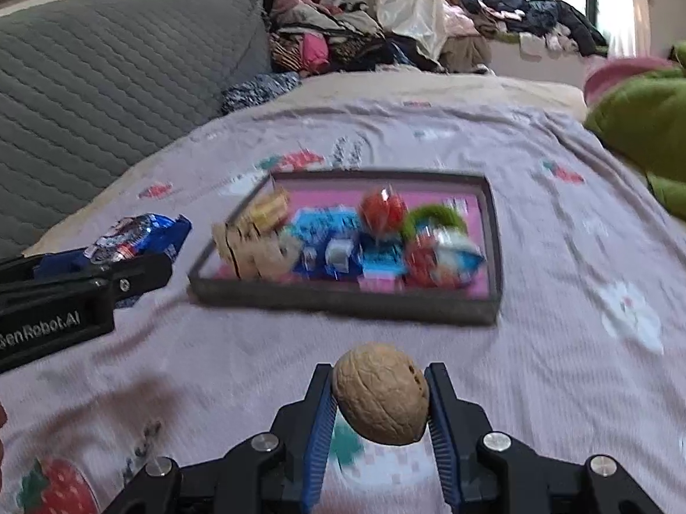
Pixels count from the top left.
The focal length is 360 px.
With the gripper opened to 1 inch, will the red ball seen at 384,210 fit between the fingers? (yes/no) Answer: no
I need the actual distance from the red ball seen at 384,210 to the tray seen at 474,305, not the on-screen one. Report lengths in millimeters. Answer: 130 millimeters
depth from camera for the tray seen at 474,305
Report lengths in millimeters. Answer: 284 millimeters
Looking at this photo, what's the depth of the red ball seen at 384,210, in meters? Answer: 0.344 meters
